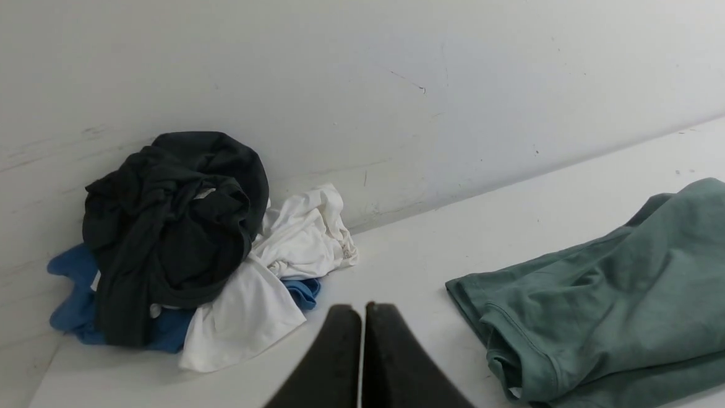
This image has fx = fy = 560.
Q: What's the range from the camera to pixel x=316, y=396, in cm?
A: 8 centimeters.
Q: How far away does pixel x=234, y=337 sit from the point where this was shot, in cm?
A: 63 centimeters.
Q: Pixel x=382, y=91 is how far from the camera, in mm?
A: 753 millimeters.
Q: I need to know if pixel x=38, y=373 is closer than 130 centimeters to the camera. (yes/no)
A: Yes.
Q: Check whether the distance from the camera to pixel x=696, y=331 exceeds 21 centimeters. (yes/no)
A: Yes.
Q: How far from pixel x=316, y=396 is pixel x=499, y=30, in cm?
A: 74 centimeters.
